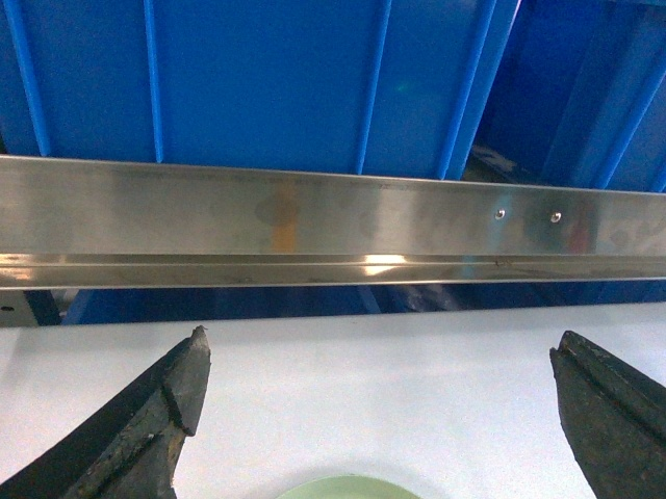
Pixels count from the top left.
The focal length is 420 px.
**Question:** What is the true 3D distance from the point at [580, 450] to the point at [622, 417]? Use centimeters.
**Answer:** ~1.5 cm

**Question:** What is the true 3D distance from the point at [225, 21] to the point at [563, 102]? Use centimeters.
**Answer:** ~29.1 cm

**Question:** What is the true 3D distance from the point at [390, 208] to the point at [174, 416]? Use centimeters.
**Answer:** ~25.9 cm

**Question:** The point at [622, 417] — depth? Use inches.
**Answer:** ~3.2 in

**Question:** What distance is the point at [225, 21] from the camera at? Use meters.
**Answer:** ~0.239 m

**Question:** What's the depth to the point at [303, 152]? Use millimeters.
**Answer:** ~291 mm

